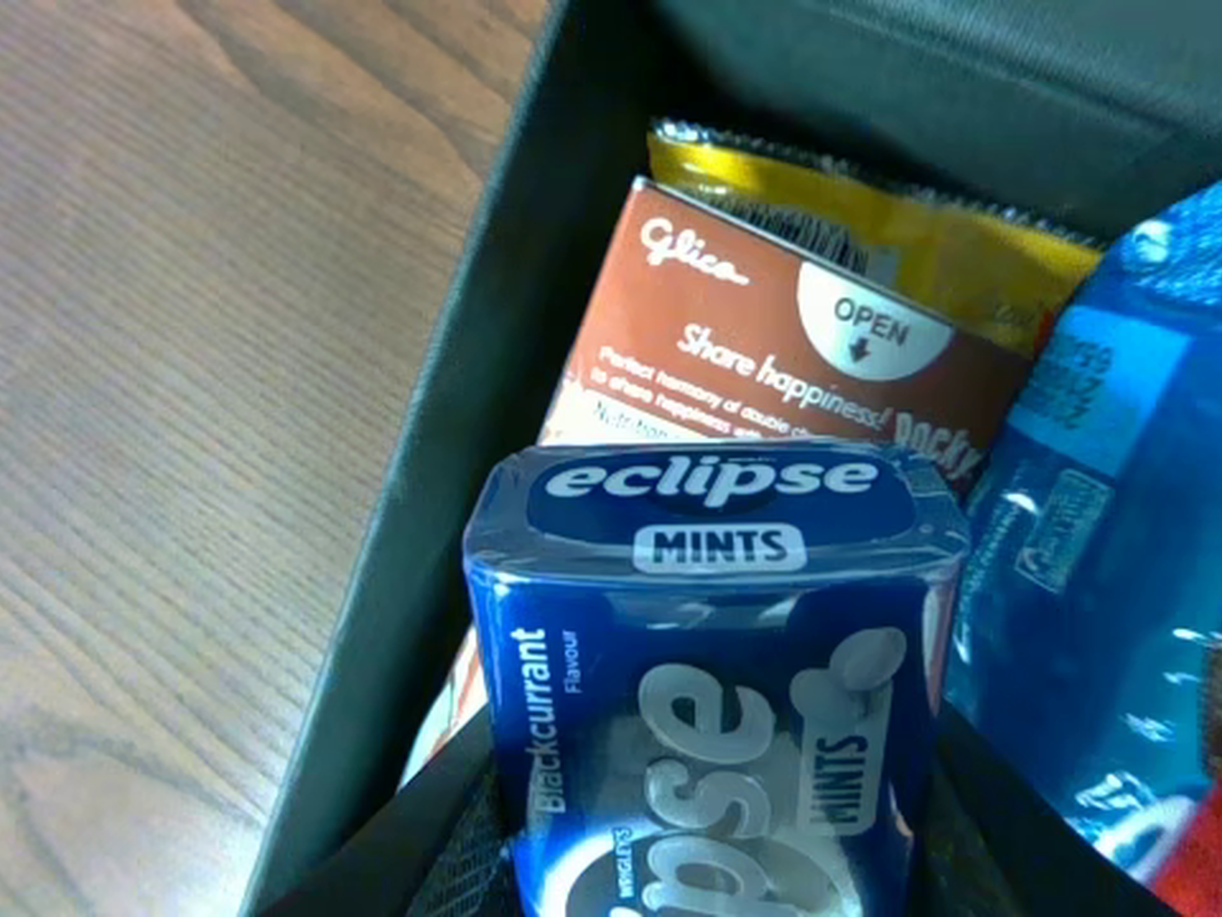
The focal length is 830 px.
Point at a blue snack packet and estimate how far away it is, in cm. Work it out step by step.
Pixel: (716, 576)
Edge pixels: (487, 678), (940, 678)
Apparent size = 940 − 487 = 453 px
True size ≈ 3.8 cm
Distance = focal length × true size / apparent size = 830 × 3.8 / 453 = 7.0 cm
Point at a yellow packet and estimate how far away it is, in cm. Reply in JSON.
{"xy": [994, 268], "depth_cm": 14.5}
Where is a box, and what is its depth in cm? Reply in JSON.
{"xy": [1060, 105], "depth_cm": 10.1}
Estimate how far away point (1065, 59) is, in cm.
9.1
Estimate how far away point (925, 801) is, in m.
0.075
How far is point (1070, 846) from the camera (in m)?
0.060
